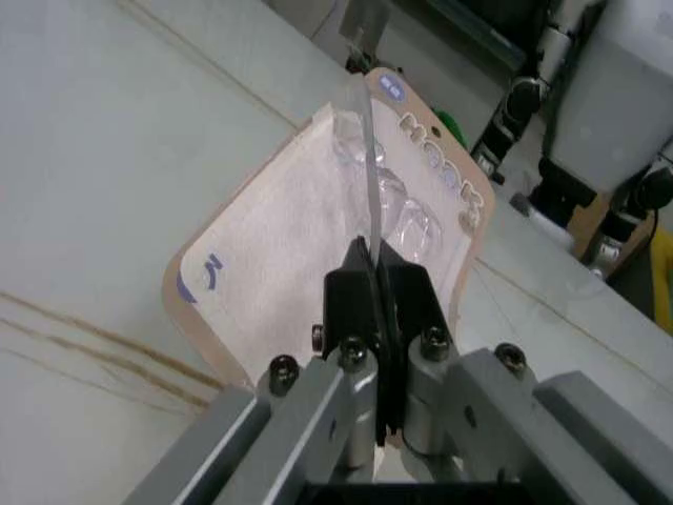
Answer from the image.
(1) Please report the distance between the lens and the point at (167, 215). Tell me briefly.
Solution: Looks like 24.6 cm.
(2) So how far is the point at (182, 73) from the point at (553, 290)? Answer in a sentence.
Solution: I get 53.1 cm.
(3) Please compare the point at (182, 73) and the point at (619, 83) and say which is nearer to the camera. Tell me briefly.
Solution: The point at (182, 73), by the look of it.
